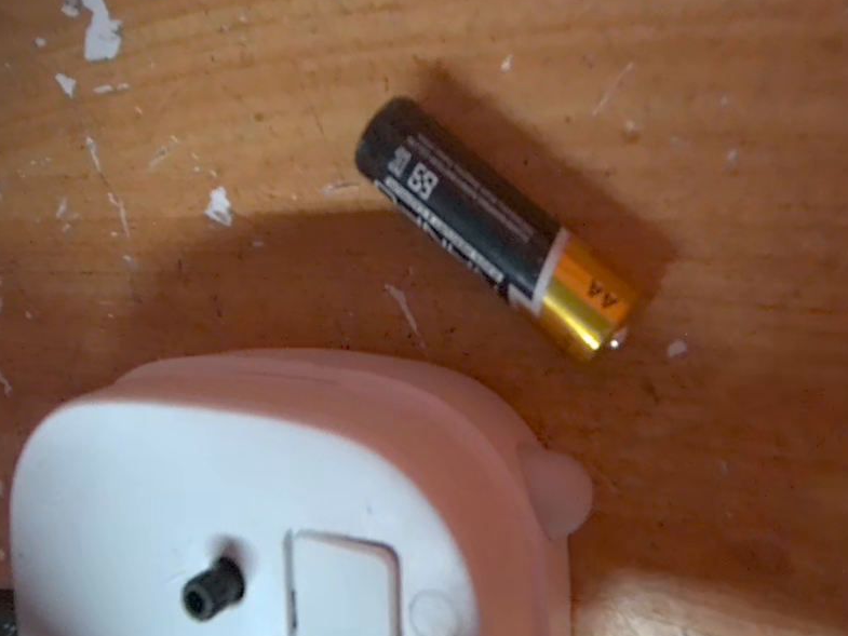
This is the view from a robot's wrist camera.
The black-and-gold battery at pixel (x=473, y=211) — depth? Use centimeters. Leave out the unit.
10.8
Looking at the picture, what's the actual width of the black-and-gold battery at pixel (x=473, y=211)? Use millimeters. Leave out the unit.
13
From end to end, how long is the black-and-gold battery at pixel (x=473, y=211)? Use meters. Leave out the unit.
0.049
